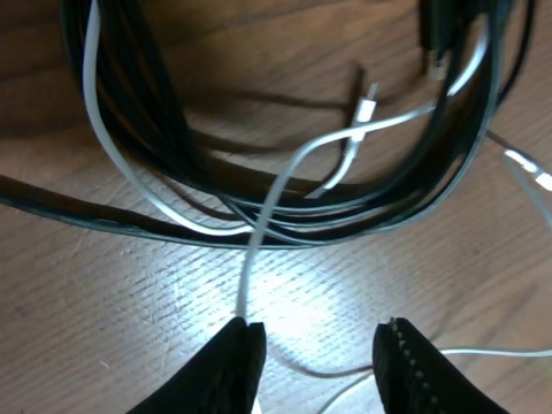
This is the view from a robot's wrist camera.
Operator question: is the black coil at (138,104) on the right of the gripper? no
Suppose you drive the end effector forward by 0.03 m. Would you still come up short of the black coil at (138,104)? yes
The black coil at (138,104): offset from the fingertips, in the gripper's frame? 0.060 m to the left; 0.049 m up; 0.056 m forward
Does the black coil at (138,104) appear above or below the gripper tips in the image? above
